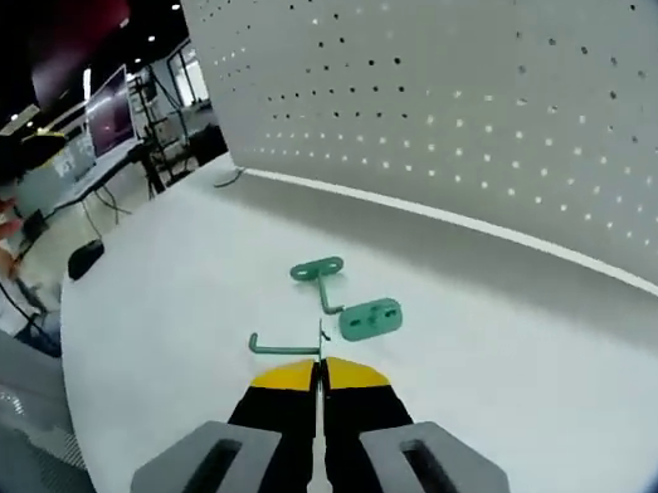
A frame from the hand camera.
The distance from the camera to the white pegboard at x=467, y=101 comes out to 163 mm.
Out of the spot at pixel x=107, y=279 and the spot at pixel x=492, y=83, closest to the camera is the spot at pixel x=492, y=83.
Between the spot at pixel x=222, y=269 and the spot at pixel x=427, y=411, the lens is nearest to the spot at pixel x=427, y=411.
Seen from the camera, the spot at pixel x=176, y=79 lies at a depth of 4611 mm.
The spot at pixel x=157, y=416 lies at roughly 142 mm from the camera.
